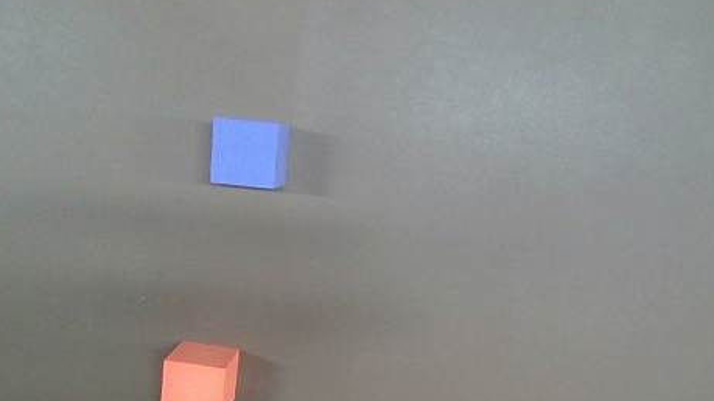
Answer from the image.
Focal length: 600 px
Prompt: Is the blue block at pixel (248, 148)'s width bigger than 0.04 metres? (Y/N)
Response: Y.

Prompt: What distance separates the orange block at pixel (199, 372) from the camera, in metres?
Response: It's about 0.599 metres away.

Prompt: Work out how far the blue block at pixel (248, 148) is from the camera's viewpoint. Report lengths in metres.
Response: The blue block at pixel (248, 148) sits about 0.554 metres away.

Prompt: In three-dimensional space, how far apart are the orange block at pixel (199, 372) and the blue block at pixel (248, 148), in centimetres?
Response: It's about 22.7 centimetres.

